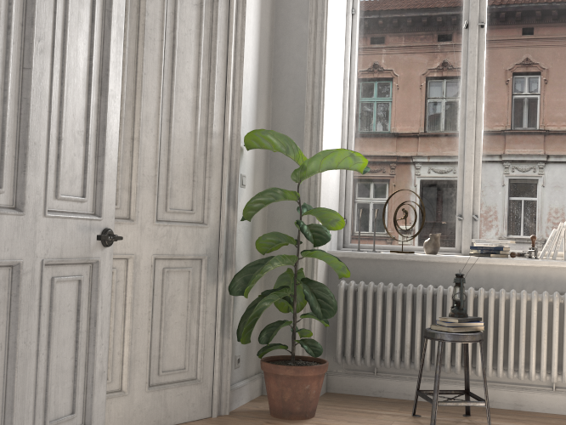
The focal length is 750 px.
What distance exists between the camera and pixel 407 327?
4.69 meters

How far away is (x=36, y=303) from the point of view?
2.76 m

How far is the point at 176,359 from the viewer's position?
406cm

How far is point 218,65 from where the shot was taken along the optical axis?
424 cm

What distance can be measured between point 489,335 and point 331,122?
171cm

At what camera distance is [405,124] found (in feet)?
17.0

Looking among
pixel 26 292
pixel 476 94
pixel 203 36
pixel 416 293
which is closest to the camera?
pixel 26 292

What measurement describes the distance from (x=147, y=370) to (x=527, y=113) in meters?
2.92

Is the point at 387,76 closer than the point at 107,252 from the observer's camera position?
No

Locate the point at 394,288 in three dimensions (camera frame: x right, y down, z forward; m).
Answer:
(0.71, 0.48, 4.77)

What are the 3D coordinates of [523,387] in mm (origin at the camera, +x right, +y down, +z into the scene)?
(1497, 1090, 4623)

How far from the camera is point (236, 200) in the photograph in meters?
4.33

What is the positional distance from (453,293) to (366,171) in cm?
87

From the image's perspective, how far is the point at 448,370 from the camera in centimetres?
461

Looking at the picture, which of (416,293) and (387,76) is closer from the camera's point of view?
(416,293)

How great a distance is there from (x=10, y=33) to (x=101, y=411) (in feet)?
5.10

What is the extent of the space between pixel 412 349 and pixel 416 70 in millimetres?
1899

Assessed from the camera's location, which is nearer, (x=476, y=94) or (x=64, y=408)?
(x=64, y=408)

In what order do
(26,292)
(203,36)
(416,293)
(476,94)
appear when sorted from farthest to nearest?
(476,94) > (416,293) > (203,36) > (26,292)

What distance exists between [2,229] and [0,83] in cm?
49

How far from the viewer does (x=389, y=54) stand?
206 inches

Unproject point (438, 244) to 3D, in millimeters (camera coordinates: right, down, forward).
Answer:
(1014, 207, 4852)

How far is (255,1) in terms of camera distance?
465cm
